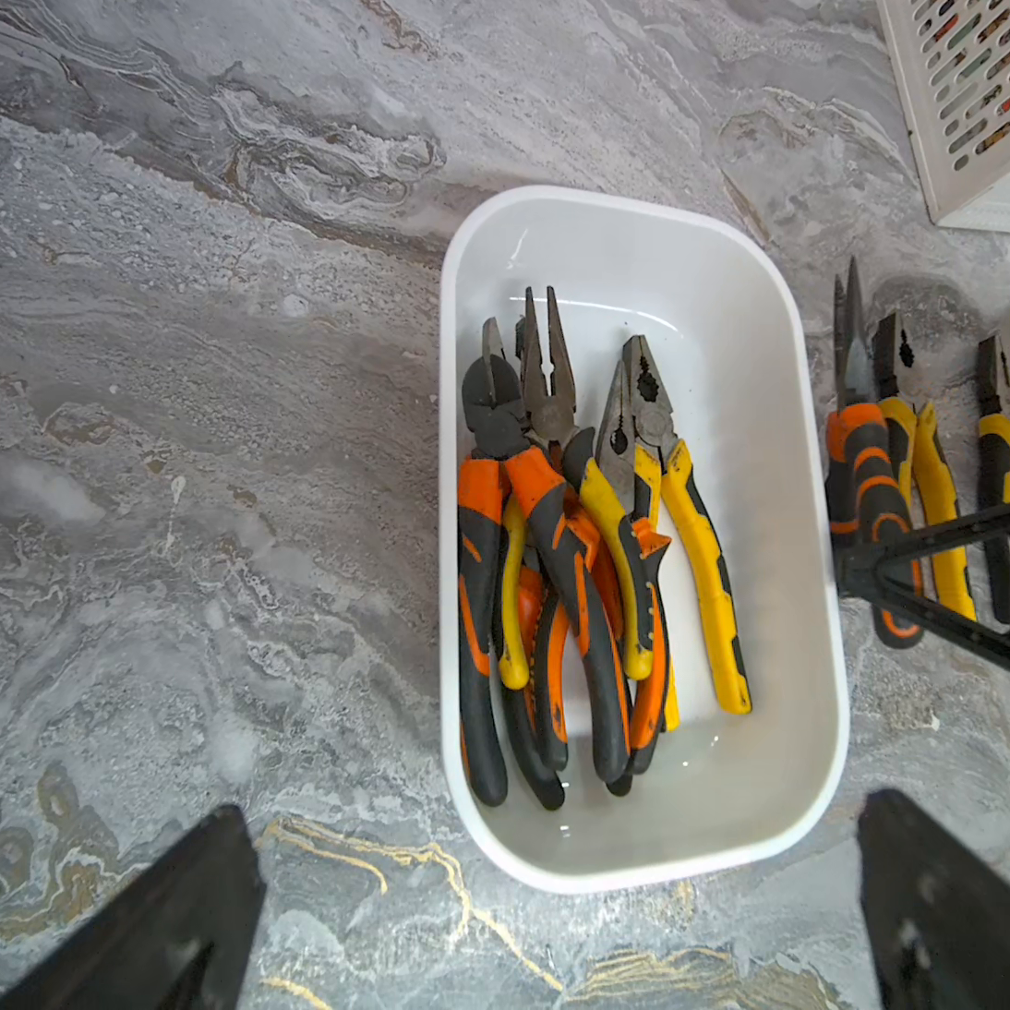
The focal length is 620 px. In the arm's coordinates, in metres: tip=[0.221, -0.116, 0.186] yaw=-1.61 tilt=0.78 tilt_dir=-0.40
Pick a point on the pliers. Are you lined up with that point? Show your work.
Pliers: at (865, 499)
Where the gripper would land if lowered straight down: (444, 727)
Gap right in the image ~ 0.174 m
Gap up in the image ~ 0.078 m
Image right, in the arm's axes = (cos(yaw), sin(yaw)) = (cos(-1.61), sin(-1.61)) = (-0.039, -0.999)
Image up, in the arm's axes = (-sin(yaw), cos(yaw)) = (0.999, -0.039)
Move = gap right * image right + gap up * image up = 0.174 * (-0.039, -0.999) + 0.078 * (0.999, -0.039) = (0.071, -0.177) m
New position = tip + move = (0.221, -0.116) + (0.071, -0.177) = (0.292, -0.293) m
Distance to move = sqrt(0.071**2 + (-0.177)**2) = 0.191 m
Lined up (within 0.02 m)? 0.191 >= 0.02, so no
